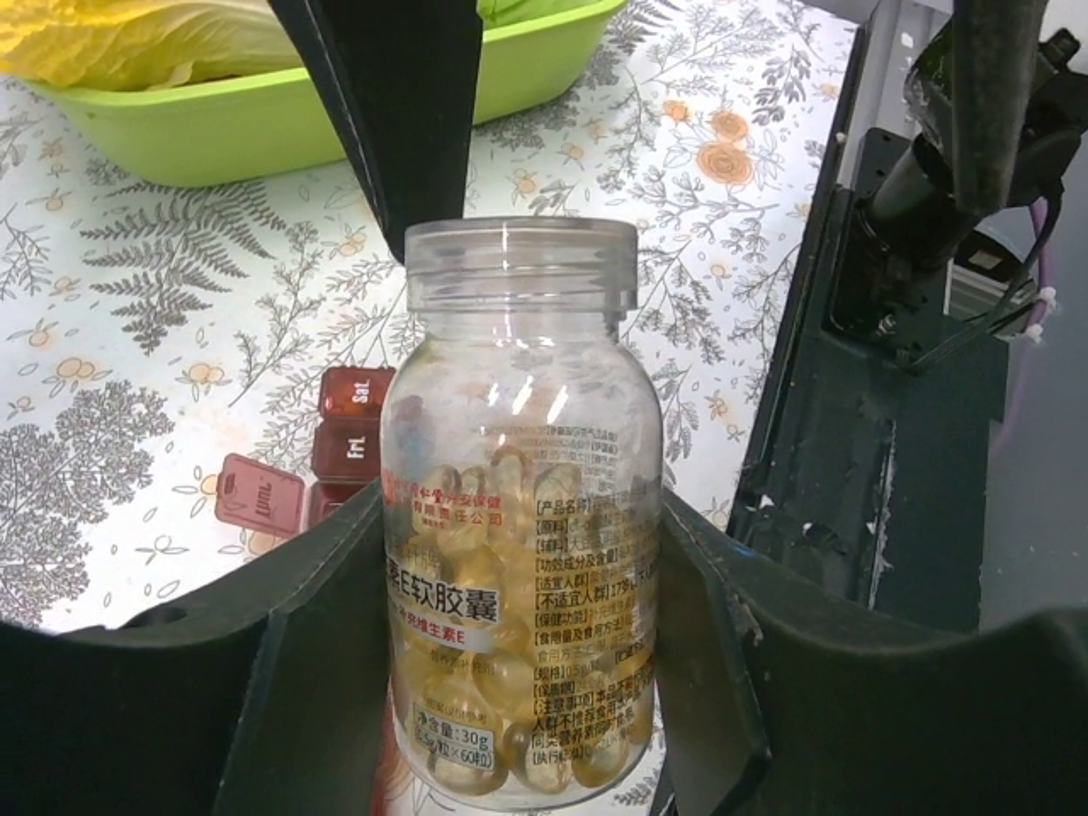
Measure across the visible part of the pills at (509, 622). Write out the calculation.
Physical size ≈ 4.3 cm
Opposite edges: (391, 622), (650, 622)
Size in the image = 650 - 391 = 259 px
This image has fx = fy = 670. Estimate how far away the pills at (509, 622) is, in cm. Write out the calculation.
Depth = focal length × physical size / size in the image = 670 × 4.3 / 259 = 11.1 cm
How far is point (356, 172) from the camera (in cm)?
12.0
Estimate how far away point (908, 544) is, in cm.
33.8
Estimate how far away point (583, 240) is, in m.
0.098
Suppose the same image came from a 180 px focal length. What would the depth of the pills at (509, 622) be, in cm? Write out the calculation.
Depth = focal length × physical size / size in the image = 180 × 4.3 / 259 = 3.0 cm
